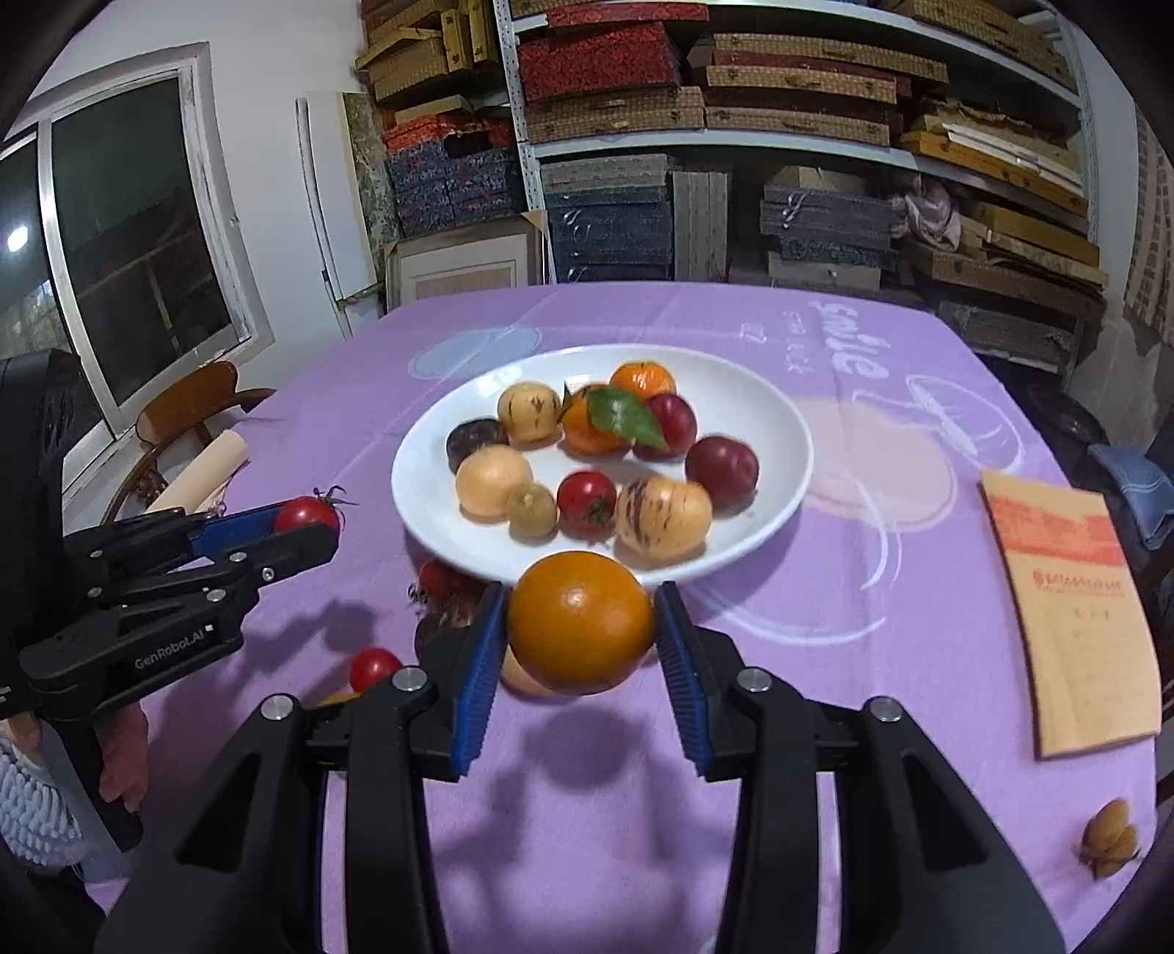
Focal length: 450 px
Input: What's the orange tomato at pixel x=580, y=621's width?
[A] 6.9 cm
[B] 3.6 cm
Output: B
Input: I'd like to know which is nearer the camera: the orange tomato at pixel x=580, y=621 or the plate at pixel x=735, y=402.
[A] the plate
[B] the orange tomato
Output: B
